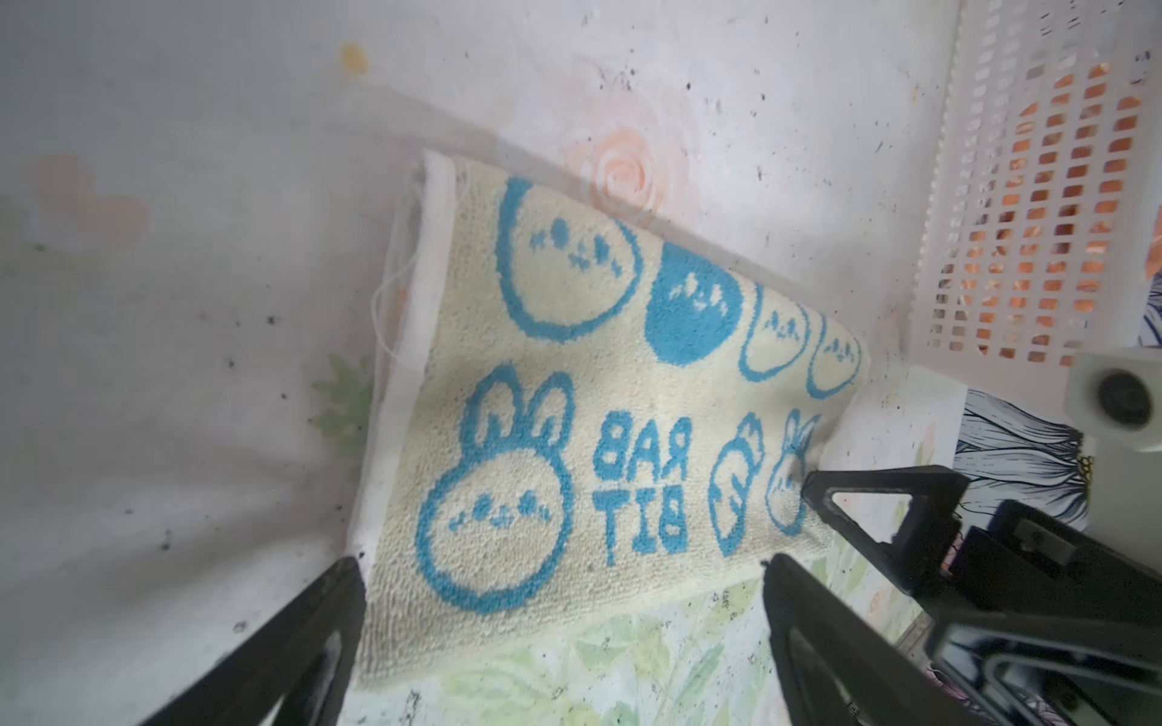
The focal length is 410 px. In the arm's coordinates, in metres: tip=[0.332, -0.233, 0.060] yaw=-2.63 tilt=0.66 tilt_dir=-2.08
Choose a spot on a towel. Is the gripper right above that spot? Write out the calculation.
Towel: at (610, 397)
Where the gripper would land: (501, 520)
Error right in the picture ≈ 0.041 m
Error up in the picture ≈ 0.028 m
Picture right, in the arm's axes = (cos(yaw), sin(yaw)) = (cos(-2.63), sin(-2.63)) = (-0.872, -0.490)
Picture up, in the arm's axes = (-sin(yaw), cos(yaw)) = (0.490, -0.872)
Move = error right × picture right + error up × picture up = 0.041 × (-0.872, -0.490) + 0.028 × (0.490, -0.872) = (-0.022, -0.045) m
Target = tip + move = (0.332, -0.233) + (-0.022, -0.045) = (0.310, -0.278) m
Length of the move = √((-0.022)² + (-0.045)²) = 0.050 m
Lined up (within 0.02 m)? 0.050 ≥ 0.02, so no
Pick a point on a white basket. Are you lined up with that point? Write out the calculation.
White basket: at (1047, 185)
Where the gripper would land: (501, 520)
Error right in the picture ≈ 0.346 m
Error up in the picture ≈ 0.122 m
Picture right, in the arm's axes = (cos(yaw), sin(yaw)) = (cos(-2.63), sin(-2.63)) = (-0.872, -0.490)
Picture up, in the arm's axes = (-sin(yaw), cos(yaw)) = (0.490, -0.872)
Move = error right × picture right + error up × picture up = 0.346 × (-0.872, -0.490) + 0.122 × (0.490, -0.872) = (-0.242, -0.276) m
Target = tip + move = (0.332, -0.233) + (-0.242, -0.276) = (0.090, -0.509) m
Length of the move = √((-0.242)² + (-0.276)²) = 0.367 m
Lined up (within 0.02 m)? 0.367 ≥ 0.02, so no
